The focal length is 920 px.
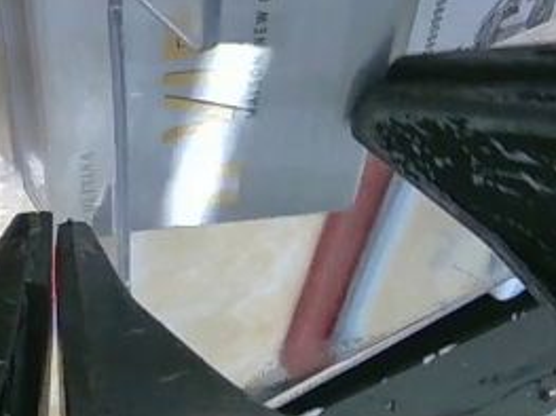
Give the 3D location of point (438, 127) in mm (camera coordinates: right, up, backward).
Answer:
(23, 12, -146)

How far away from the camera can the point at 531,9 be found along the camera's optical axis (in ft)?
0.703

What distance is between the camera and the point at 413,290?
298mm

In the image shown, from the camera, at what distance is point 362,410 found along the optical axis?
370 millimetres

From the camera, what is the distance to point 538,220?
149 millimetres

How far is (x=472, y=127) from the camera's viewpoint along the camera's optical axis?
0.142m

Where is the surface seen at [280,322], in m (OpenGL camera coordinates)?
(-0.001, -0.034, -0.285)

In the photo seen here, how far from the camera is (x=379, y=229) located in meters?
0.265

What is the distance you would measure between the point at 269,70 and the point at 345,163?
3.0cm

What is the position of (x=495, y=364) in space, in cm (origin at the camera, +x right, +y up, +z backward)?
(8.7, -6.4, -42.4)

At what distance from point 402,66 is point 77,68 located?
0.052 meters

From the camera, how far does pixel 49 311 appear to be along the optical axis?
10.3 centimetres

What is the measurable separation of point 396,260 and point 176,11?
15.5 centimetres

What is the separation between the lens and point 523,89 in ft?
0.454

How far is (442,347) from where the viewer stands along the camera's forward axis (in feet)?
1.251
